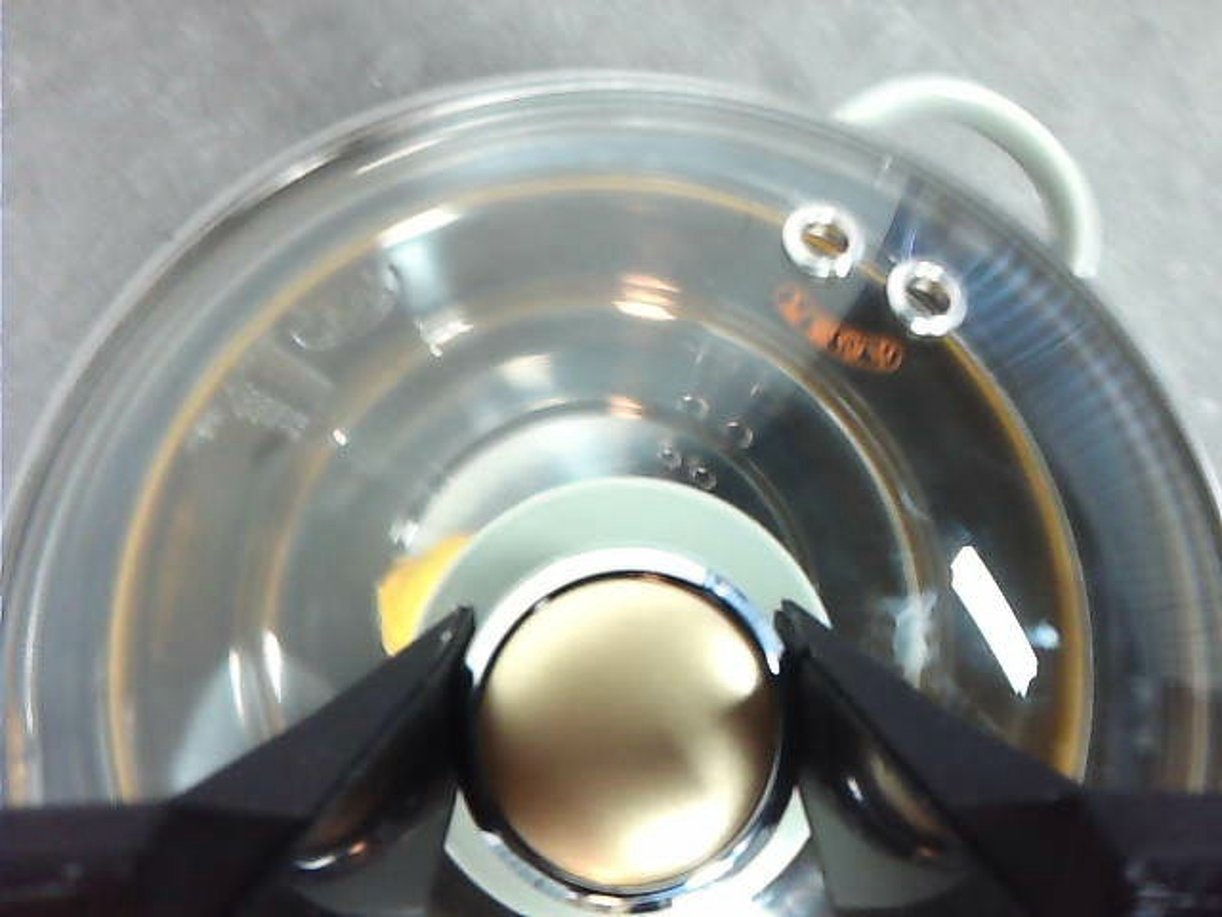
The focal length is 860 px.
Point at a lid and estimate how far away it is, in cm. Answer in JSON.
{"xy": [506, 291], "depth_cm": 21.3}
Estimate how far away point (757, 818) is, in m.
0.10
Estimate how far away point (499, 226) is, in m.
0.20
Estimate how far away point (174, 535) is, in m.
0.19
